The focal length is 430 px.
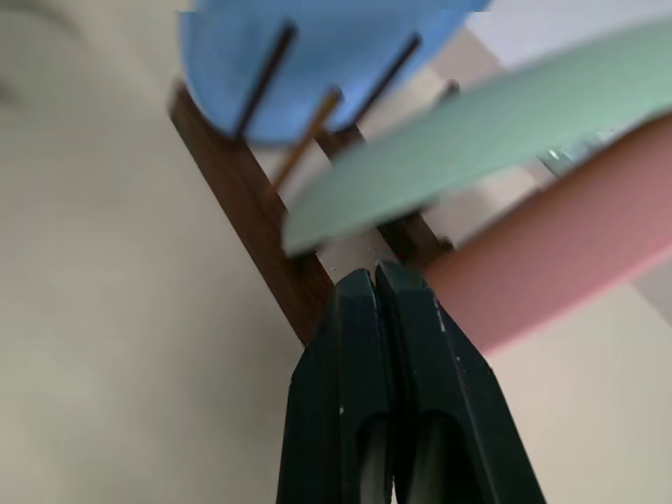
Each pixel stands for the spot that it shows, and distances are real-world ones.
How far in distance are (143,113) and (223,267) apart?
0.338 feet

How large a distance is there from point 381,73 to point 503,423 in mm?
250

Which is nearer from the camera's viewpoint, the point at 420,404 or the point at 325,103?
the point at 420,404

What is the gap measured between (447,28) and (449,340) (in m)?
0.271

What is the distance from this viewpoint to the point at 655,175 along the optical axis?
124 millimetres

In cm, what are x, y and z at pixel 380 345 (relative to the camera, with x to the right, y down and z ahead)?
(0.7, 1.5, 6.7)

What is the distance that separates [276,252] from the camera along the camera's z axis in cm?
21.6

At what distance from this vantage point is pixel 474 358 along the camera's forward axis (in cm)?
6.7

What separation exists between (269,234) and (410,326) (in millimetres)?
158

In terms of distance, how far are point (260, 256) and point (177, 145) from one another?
0.084m

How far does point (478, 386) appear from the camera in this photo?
63mm

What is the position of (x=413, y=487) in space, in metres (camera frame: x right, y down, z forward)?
(0.012, 0.035, 0.064)

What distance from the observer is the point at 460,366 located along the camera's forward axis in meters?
0.065

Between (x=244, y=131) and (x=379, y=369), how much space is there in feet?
0.635

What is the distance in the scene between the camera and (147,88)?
249mm

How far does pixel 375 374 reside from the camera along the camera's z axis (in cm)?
6.2

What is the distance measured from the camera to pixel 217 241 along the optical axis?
0.731 ft

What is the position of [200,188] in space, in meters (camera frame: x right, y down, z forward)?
(-0.075, -0.035, 0.235)

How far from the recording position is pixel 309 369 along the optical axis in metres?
0.065
